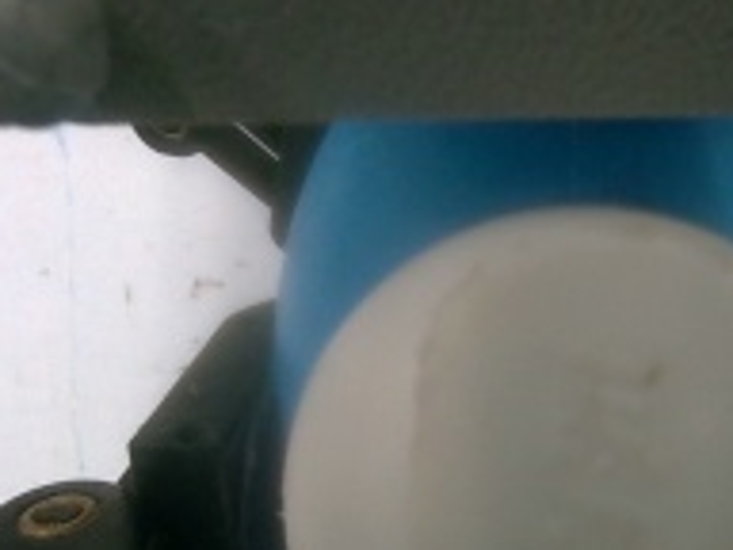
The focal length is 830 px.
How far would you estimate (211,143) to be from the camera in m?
0.12

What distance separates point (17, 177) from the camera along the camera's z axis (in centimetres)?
38.4

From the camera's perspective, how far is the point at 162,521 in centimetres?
7.5

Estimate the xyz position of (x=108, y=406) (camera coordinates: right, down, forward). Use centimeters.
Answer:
(-11.0, 5.8, 37.0)

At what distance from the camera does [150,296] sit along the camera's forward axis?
369 mm

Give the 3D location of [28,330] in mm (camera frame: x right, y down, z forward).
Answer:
(-146, 25, 379)

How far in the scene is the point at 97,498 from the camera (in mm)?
76

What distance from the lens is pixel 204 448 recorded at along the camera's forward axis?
0.241 feet

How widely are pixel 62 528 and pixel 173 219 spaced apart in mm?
306

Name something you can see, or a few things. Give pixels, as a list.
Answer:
- white cap (586,502)

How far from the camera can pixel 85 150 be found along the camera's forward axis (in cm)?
37.9

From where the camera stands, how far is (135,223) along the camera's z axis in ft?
1.22
